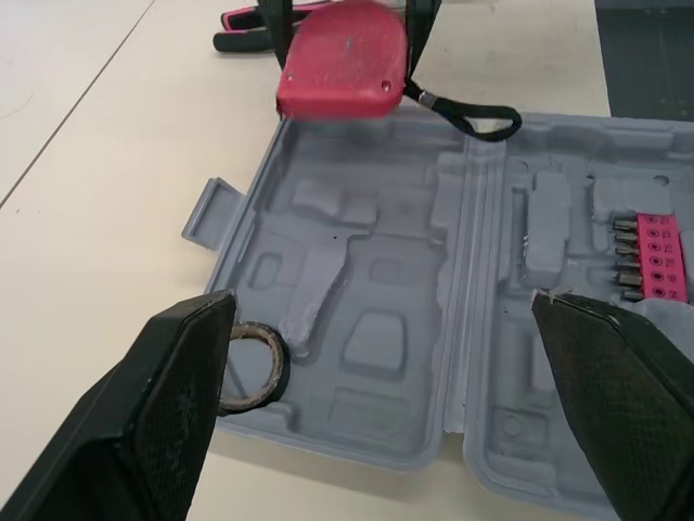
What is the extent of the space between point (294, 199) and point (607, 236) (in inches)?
6.35

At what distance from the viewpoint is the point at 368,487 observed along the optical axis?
6.97 inches

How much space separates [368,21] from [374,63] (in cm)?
2.6

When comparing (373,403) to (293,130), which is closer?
(373,403)

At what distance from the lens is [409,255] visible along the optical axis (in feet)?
0.730

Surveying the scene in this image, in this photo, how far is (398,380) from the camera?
0.190m

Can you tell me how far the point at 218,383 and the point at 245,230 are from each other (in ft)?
0.503

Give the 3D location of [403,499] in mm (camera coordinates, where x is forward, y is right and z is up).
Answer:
(174, 23, -99)

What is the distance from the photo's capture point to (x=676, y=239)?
191 mm

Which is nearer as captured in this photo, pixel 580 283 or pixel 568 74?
pixel 580 283

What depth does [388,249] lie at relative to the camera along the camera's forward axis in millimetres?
226

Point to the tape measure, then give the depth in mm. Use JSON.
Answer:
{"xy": [341, 61], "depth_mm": 194}

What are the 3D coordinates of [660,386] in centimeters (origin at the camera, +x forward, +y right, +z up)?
(6.1, 4.5, -1.8)

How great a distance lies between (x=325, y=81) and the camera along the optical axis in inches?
7.52

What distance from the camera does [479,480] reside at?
15.1 centimetres

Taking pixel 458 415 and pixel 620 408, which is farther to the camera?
pixel 458 415

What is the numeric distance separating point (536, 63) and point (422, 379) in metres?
0.241

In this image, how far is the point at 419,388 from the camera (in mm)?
187
